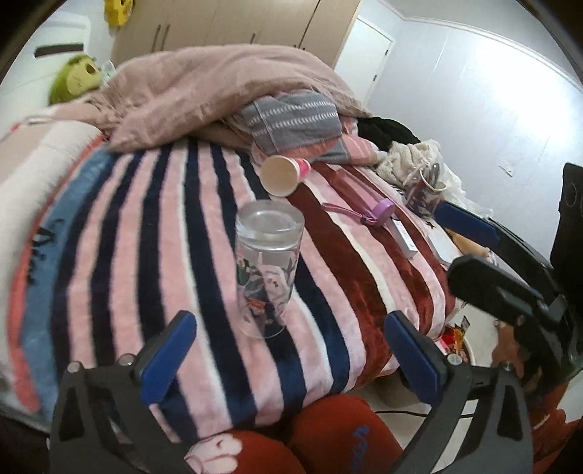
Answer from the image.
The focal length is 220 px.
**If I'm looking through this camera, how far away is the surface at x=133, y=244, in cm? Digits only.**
25.4

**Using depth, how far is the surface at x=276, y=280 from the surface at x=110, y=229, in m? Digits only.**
0.267

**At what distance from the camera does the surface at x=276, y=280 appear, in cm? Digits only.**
19.4

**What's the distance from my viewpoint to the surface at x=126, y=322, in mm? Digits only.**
183

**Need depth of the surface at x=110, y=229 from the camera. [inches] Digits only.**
9.9

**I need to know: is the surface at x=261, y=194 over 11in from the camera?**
yes

